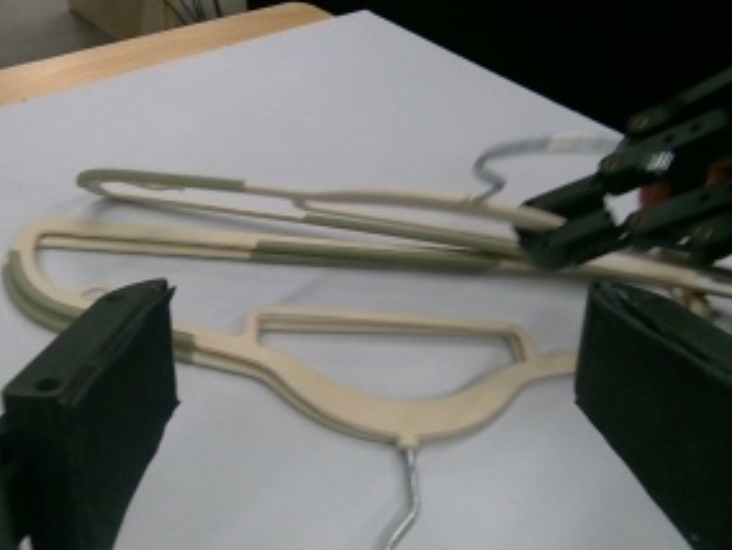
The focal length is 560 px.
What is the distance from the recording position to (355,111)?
47.5 cm

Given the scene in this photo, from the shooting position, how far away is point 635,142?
0.844ft

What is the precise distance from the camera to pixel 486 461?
264mm

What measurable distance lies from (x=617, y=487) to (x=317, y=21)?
0.524m

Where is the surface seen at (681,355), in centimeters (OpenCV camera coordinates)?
(4.2, 1.1, 7.7)

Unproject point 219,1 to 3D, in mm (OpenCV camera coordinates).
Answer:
(-506, -940, 1878)

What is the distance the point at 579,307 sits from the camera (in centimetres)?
35.2

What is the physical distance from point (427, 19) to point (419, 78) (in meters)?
0.716

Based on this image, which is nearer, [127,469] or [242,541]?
[127,469]

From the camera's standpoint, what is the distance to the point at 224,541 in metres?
0.215

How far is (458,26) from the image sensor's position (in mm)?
1117

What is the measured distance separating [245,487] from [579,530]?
14.6 centimetres

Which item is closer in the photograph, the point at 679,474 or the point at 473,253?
the point at 679,474

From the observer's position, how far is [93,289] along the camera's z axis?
289mm

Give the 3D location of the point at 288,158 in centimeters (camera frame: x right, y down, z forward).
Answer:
(-5.8, -8.6, 40.9)

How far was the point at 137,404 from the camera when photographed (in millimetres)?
82

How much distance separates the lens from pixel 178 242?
316 millimetres

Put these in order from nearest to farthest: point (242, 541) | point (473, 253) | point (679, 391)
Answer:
point (679, 391) → point (242, 541) → point (473, 253)

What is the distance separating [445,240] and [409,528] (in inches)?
7.06

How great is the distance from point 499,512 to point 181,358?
16.3 cm

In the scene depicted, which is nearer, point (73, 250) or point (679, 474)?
point (679, 474)

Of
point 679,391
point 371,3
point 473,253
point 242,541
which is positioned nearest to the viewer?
point 679,391

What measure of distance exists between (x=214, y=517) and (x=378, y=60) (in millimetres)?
461
